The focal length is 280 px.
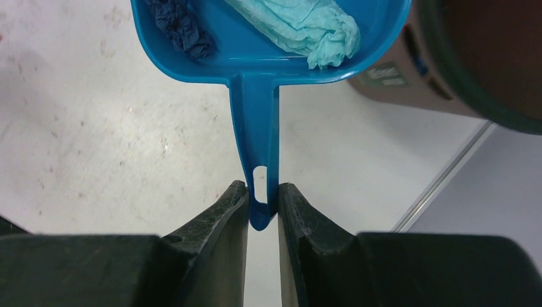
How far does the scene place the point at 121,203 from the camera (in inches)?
16.61

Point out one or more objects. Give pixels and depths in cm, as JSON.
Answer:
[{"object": "light-blue strip", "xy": [300, 26], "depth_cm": 11.7}, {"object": "glossy blue dustpan", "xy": [255, 71], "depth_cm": 12.0}]

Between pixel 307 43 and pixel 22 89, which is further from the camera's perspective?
pixel 22 89

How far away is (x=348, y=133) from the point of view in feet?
1.362

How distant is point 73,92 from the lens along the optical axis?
1.281 feet

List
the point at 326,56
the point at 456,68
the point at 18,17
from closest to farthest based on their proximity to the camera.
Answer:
the point at 326,56
the point at 456,68
the point at 18,17

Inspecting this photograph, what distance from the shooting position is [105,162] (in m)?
0.410

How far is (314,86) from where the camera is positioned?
15.79 inches

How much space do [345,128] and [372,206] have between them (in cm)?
13.2

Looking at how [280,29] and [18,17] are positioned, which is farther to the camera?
[18,17]

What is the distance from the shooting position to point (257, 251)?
443 mm

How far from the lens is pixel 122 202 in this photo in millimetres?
422

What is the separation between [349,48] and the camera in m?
0.113

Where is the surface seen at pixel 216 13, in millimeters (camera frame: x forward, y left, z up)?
(128, 24, 65)

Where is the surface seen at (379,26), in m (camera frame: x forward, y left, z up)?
(0.114, -0.046, 0.052)

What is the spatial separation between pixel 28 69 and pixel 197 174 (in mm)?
275

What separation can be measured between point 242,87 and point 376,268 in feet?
0.334

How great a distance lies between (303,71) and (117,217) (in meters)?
0.416
